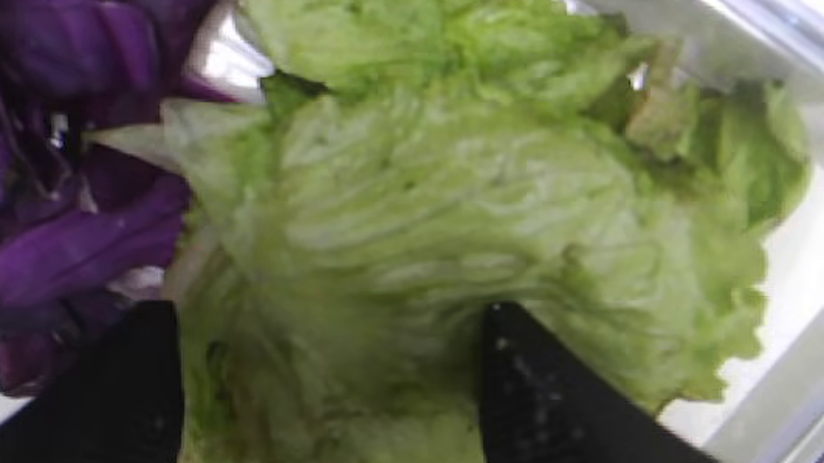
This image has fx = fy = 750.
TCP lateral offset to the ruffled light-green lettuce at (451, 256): Right 18 mm.
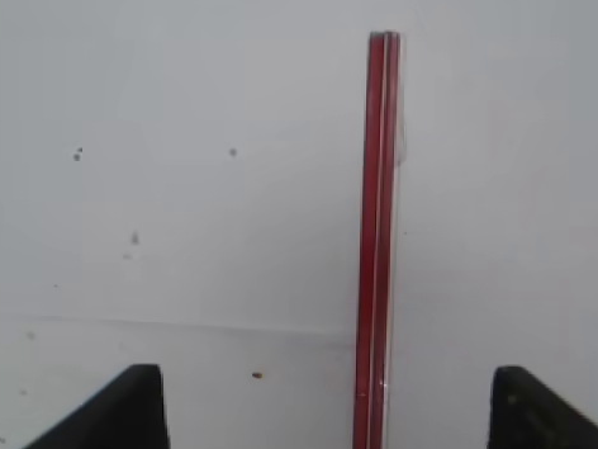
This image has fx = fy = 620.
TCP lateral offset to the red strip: Right 18 mm.
